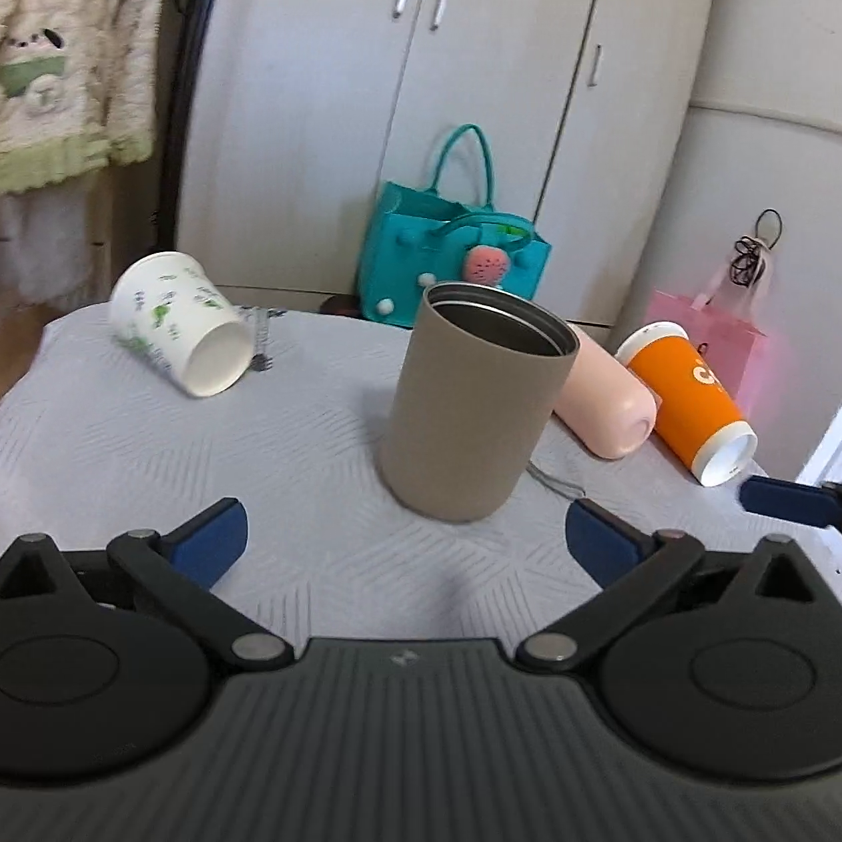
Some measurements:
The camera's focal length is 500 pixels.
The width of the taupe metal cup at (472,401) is 7.1 centimetres.
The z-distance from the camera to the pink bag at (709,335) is 85.6 centimetres.
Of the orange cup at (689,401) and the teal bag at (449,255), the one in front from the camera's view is the orange cup.
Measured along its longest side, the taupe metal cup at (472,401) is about 12.0 centimetres.
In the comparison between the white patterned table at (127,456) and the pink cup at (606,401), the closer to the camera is the white patterned table.
